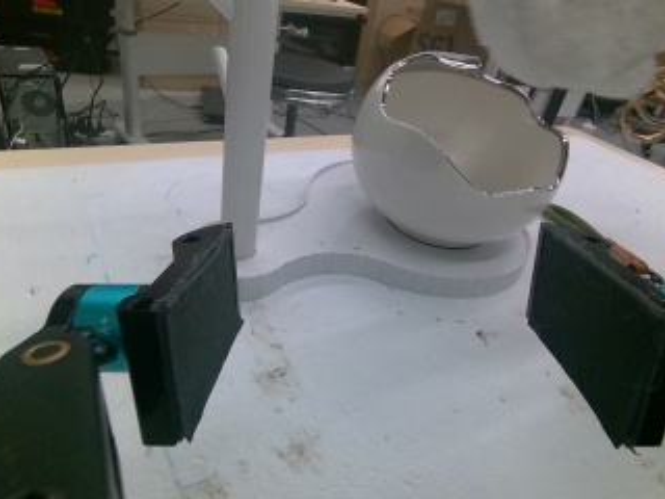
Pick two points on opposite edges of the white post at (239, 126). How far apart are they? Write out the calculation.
Physical size ≈ 1.8 cm
Edge pixels: (225, 125), (264, 129)
Size in the image = √((264 − 225)² + (129 − 125)²) = 39 px
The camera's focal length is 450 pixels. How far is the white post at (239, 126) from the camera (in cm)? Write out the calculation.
Distance from the camera = focal length × physical size / size in the image = 450 × 1.8 / 39 = 20.8 cm
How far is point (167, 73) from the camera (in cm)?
208.9
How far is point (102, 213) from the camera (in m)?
0.28
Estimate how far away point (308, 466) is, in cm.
17.3
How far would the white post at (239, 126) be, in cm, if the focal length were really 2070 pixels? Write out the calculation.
Distance from the camera = focal length × physical size / size in the image = 2070 × 1.8 / 39 = 95.5 cm
